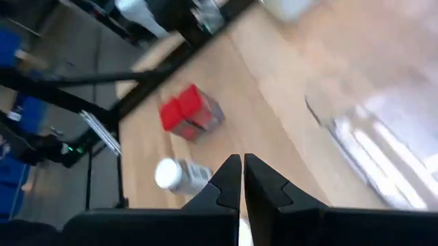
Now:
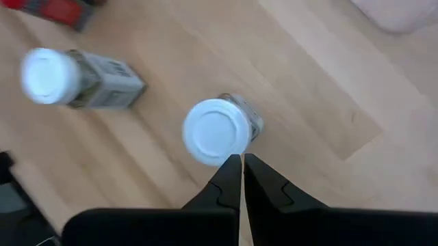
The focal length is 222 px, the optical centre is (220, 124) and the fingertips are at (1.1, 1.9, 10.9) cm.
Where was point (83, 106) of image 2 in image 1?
[177, 192]
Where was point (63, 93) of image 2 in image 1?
[171, 185]
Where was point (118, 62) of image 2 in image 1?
[204, 168]
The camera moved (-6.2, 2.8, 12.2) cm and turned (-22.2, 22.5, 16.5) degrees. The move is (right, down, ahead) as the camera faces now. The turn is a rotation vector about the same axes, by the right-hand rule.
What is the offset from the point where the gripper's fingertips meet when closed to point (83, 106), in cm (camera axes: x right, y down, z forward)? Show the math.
Same point in image 1: (177, 192)
Lens distortion: small
Without the rotation = (177, 192) rotated by (22.2, -22.5, -16.5) degrees = (91, 131)
Disparity in y = 131 − 106 = 25 px
Pixels from centre = 131 − 124 = 7 px
Depth = (focal length × move down − pixels from centre × move ahead) / disparity = (222 × 2.8 − 7 × 12.2) / 25 = (621.6 − 85.4) / 25 = 536.2 / 25 = 21.4 cm
Right of the camera = (x − centre x) × depth / focal length = (83 − 220) × 21.4 / 222 = -13.2 cm
Down from the camera = (y − centre y) × depth / focal length = (106 − 124) × 21.4 / 222 = -1.7 cm
From the fingertips = (right, down, depth) − fingertips = (-13.2, -1.7, 21.4) − (1.1, 1.9, 10.9) = (-14.3, -3.6, 10.5) cm
Is that point where the fingertips would close? no
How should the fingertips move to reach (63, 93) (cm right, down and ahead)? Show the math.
Same point in image 1: (171, 185)
Lens distortion: small
Without the rotation = (171, 185) rotated by (22.2, -22.5, -16.5) degrees = (81, 127)
Disparity in y = 127 − 93 = 34 px
Pixels from centre = 127 − 124 = 3 px
Depth = (focal length × move down − pixels from centre × move ahead) / disparity = (222 × 2.8 − 3 × 12.2) / 34 = (621.6 − 36.6) / 34 = 585 / 34 = 17.2 cm
Right of the camera = (x − centre x) × depth / focal length = (63 − 220) × 17.2 / 222 = -12.2 cm
Down from the camera = (y − centre y) × depth / focal length = (93 − 124) × 17.2 / 222 = -2.4 cm
From the fingertips = (right, down, depth) − fingertips = (-12.2, -2.4, 17.2) − (1.1, 1.9, 10.9) = (-13.3, -4.3, 6.3) cm
Is that point where the fingertips would close? no
